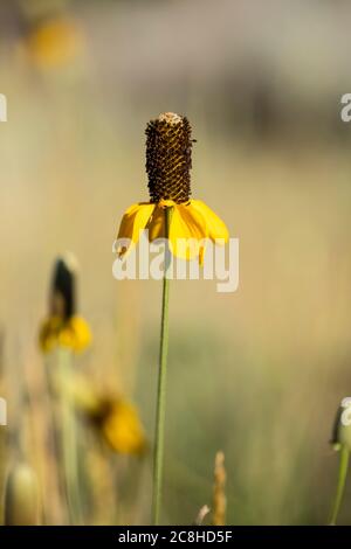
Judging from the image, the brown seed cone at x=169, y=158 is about 3.2 centimetres long.
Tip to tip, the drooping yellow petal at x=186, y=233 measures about 1.9 centimetres.
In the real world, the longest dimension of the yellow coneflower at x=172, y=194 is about 5.2 centimetres.
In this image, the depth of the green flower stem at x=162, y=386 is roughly 42.9 centimetres.
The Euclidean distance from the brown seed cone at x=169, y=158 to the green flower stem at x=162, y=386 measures 9.0 centimetres.
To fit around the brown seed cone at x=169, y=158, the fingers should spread 1.6 centimetres.
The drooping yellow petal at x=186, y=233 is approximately 1.3 centimetres in width.
